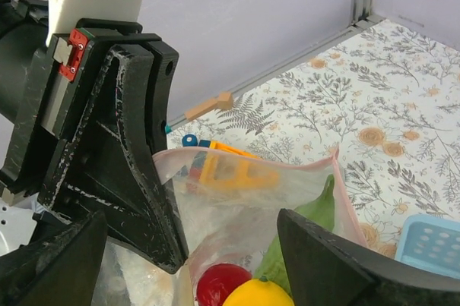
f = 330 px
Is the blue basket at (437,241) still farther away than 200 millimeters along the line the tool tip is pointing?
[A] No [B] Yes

[A] No

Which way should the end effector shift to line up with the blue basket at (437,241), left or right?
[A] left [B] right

[B] right

